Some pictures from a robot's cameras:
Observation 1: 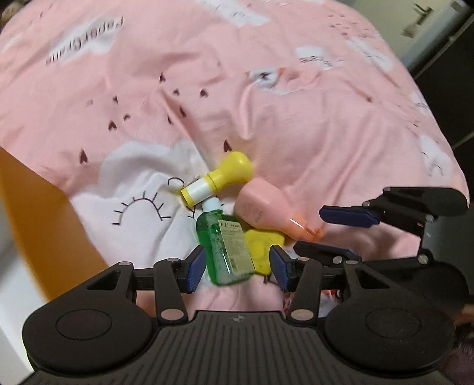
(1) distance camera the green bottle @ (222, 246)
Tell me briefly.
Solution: The scene depth at the green bottle @ (222, 246) is 21.3 centimetres.
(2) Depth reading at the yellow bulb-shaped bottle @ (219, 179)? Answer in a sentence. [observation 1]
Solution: The estimated depth of the yellow bulb-shaped bottle @ (219, 179) from the camera is 23.3 centimetres.
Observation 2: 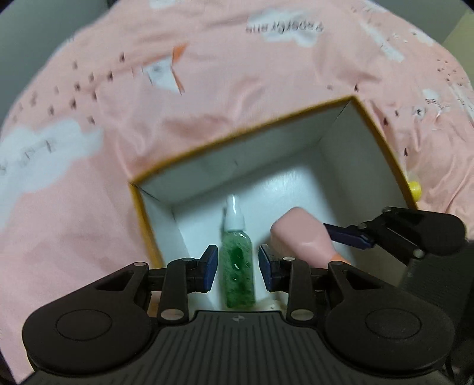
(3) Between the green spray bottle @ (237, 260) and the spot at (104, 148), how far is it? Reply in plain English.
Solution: Straight-line distance, the spot at (104, 148) to the green spray bottle @ (237, 260): 18.1 centimetres.
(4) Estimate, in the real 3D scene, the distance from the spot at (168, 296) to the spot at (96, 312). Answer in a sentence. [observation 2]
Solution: Measured point to point, the spot at (168, 296) and the spot at (96, 312) are 2.6 centimetres apart.
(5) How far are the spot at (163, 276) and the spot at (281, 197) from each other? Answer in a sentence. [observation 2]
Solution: The 3D distance between the spot at (163, 276) and the spot at (281, 197) comes to 19.3 centimetres.
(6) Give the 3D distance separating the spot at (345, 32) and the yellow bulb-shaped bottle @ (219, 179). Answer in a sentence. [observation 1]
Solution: The estimated distance from the yellow bulb-shaped bottle @ (219, 179) to the spot at (345, 32) is 76.4 centimetres.
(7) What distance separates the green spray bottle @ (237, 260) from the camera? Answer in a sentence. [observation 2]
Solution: The distance from the camera to the green spray bottle @ (237, 260) is 20.9 centimetres.
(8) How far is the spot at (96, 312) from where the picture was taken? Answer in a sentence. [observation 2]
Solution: The spot at (96, 312) has a depth from the camera of 5.3 centimetres.
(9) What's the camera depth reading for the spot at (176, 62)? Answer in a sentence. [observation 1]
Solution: As far as I can tell, the spot at (176, 62) is 27.7 centimetres from the camera.
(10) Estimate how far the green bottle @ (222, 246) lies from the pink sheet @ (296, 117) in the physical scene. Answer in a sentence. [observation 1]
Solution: A string stretched from the pink sheet @ (296, 117) to the green bottle @ (222, 246) would measure 16.8 centimetres.
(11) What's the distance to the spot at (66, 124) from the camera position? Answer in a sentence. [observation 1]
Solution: In camera coordinates, the spot at (66, 124) has a depth of 17.6 centimetres.
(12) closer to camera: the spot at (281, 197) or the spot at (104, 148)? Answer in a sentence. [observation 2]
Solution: Of the spot at (281, 197) and the spot at (104, 148), nearest the camera position is the spot at (104, 148).
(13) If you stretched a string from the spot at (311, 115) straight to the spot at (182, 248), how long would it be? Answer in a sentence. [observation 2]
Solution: The estimated distance from the spot at (182, 248) to the spot at (311, 115) is 17.9 centimetres.
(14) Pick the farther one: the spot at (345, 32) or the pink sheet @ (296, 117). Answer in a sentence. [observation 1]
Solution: Between the spot at (345, 32) and the pink sheet @ (296, 117), the one lying at greater depth is the spot at (345, 32).
